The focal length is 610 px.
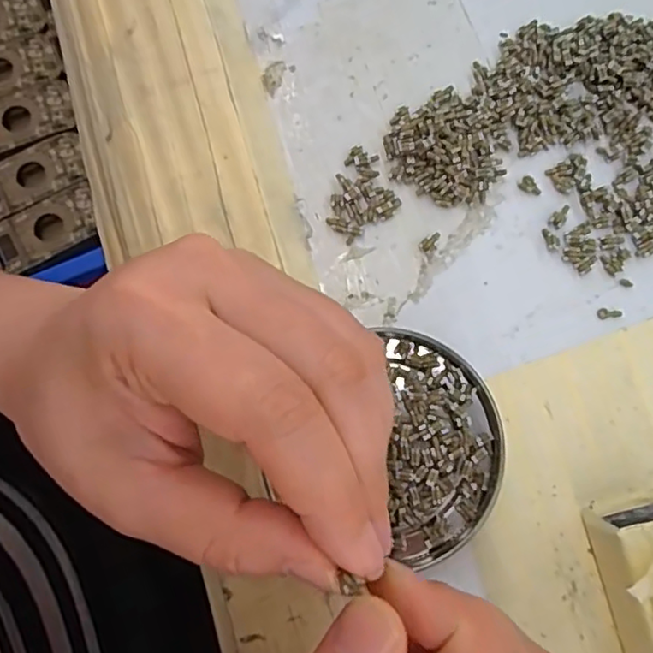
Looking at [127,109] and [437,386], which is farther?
[127,109]

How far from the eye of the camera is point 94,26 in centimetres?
24.4

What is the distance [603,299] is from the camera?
0.213m

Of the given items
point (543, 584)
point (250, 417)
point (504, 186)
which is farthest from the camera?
point (504, 186)

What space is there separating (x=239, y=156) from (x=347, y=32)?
67 millimetres

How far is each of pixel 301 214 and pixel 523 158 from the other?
87 millimetres

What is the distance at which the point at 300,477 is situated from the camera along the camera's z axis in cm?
12.5

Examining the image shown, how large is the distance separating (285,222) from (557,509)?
14.1cm

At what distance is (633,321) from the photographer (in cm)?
21.1

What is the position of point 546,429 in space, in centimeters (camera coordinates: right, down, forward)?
(7.8, 3.6, 20.9)

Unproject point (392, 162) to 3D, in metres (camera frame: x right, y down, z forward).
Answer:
(0.026, -0.062, 0.228)

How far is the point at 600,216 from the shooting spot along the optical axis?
0.708 ft

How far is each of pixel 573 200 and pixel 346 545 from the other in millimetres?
155

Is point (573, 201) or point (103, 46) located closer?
point (573, 201)

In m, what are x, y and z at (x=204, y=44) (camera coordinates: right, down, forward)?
(-0.047, -0.110, 0.238)

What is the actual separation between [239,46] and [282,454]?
0.597 ft

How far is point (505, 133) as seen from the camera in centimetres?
22.4

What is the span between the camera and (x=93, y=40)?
9.58 inches

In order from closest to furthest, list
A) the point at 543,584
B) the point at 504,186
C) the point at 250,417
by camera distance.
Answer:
the point at 250,417, the point at 543,584, the point at 504,186

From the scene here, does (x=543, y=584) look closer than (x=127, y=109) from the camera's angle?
Yes

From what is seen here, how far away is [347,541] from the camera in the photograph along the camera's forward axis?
0.132m

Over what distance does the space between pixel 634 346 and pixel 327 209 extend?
122 millimetres

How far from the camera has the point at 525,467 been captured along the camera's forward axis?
206 millimetres
